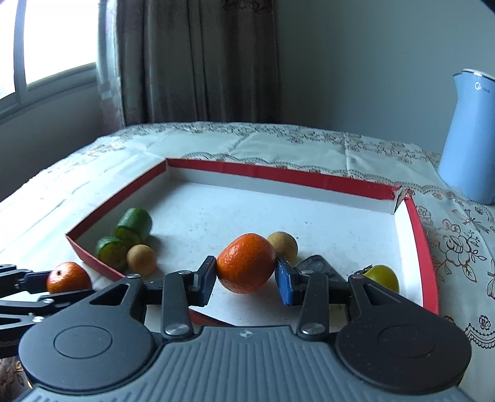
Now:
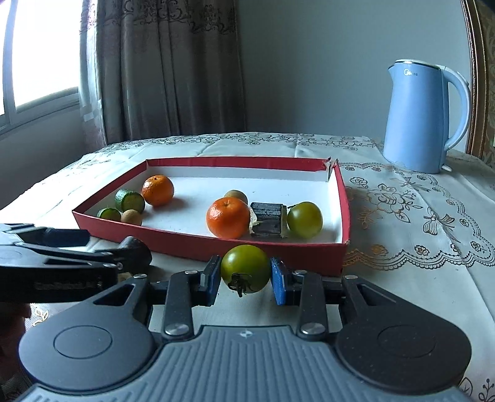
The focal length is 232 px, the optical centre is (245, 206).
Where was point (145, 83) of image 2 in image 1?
[171, 61]
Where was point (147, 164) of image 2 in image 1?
[166, 164]
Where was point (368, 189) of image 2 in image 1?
[433, 227]
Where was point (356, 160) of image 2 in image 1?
[415, 180]
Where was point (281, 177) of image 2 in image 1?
[340, 201]
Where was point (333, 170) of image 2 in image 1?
[403, 202]
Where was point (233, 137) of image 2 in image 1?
[271, 130]
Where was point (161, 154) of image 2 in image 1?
[185, 147]
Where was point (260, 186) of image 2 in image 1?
[314, 213]
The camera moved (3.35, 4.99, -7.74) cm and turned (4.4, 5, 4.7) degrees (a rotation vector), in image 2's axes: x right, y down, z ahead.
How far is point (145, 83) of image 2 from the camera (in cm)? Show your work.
Same point in image 1: (171, 61)
Lens distortion: too large to triangulate
Depth by eye ~ 80.9 cm
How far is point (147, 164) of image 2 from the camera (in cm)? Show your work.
Same point in image 1: (166, 164)
Lens distortion: too large to triangulate
Depth by eye ~ 38.9 cm
